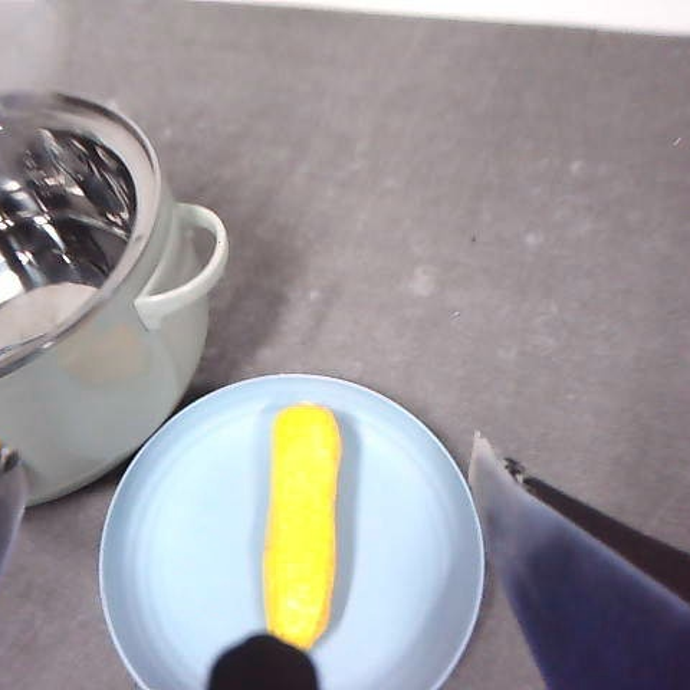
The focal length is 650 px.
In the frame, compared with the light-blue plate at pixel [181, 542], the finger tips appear higher.
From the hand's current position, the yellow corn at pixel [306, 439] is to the right.
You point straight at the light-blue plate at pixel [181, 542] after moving 39 millimeters left and 164 millimeters down.
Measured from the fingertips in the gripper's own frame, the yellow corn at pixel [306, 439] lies 30 millimeters right, 104 millimeters down and 194 millimeters forward.
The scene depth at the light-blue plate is 365 millimeters.
